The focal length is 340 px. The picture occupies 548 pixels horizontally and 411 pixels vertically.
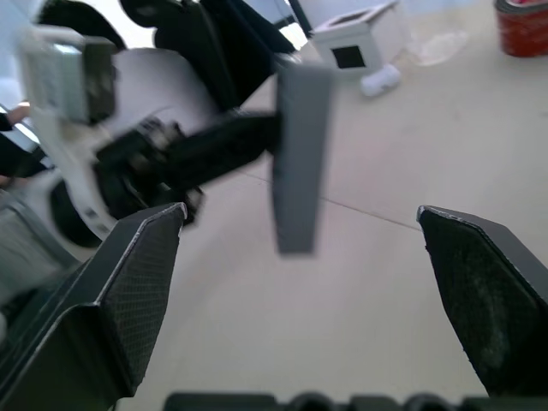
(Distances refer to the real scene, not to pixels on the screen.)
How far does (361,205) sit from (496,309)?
0.944 ft

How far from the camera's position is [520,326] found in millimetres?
61

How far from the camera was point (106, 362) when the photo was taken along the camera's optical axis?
0.212 ft

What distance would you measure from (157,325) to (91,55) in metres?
0.14

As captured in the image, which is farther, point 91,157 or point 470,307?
point 91,157

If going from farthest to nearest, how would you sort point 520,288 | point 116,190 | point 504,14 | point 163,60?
point 163,60 → point 504,14 → point 116,190 → point 520,288

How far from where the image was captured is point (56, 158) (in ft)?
0.58

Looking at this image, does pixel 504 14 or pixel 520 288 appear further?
pixel 504 14

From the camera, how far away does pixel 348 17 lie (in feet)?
1.79

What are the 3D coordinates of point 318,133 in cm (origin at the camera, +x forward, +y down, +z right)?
(15.4, -3.2, 2.0)

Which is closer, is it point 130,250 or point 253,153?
point 130,250

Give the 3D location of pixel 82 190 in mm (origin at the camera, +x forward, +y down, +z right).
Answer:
(165, -6, -95)

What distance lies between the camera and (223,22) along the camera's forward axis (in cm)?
86.1

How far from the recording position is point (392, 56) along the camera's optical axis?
523mm

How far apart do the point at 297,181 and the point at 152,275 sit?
101 millimetres

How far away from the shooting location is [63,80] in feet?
0.53

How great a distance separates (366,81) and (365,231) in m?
0.28

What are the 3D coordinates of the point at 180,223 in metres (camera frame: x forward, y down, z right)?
(0.104, 0.006, -0.029)

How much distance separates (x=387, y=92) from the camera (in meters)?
0.48

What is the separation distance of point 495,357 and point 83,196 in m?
0.17

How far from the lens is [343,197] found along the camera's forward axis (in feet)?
1.23

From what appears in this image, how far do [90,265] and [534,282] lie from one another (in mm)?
84

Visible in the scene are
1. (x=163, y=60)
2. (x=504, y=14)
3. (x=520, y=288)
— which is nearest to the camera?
(x=520, y=288)
